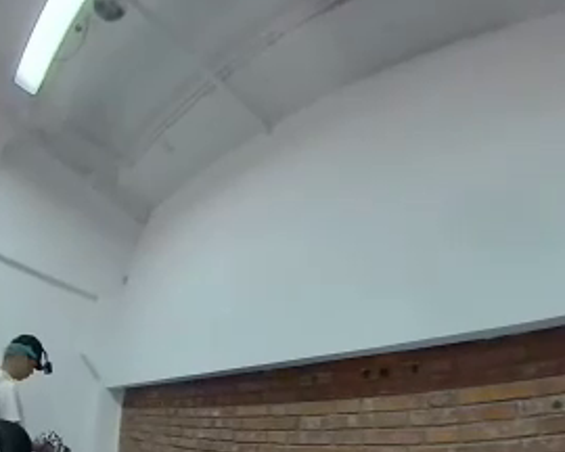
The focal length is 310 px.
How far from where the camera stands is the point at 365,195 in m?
1.359

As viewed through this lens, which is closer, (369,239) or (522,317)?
(522,317)

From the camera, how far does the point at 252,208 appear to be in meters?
1.994

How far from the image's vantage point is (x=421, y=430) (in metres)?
0.786

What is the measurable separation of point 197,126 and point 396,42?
63.01 inches

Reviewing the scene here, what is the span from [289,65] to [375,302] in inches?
69.79

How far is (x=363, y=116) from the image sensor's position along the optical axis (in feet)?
5.726

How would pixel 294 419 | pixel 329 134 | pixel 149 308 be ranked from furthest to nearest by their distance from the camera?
pixel 149 308, pixel 329 134, pixel 294 419

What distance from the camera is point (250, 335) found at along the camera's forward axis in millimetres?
1405

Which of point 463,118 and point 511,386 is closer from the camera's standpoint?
point 511,386

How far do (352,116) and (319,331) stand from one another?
1.252 m

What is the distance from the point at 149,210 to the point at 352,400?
10.485 ft

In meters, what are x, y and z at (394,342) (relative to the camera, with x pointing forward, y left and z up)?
(0.888, -0.331, -0.353)

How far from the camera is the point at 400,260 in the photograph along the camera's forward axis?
104.1 centimetres

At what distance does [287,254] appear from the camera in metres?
1.511

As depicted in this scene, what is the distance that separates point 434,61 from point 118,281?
10.402 feet

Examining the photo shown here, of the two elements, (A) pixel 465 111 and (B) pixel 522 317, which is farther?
(A) pixel 465 111

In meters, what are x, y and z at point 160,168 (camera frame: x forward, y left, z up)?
(3.156, 1.130, 0.544)

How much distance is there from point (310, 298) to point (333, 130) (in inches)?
40.83

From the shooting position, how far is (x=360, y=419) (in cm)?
96.0

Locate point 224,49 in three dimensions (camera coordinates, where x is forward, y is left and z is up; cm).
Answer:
(221.2, 43.2, 117.2)

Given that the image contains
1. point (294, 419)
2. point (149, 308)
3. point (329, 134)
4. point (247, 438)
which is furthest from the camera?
point (149, 308)

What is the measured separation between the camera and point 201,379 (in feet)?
5.790
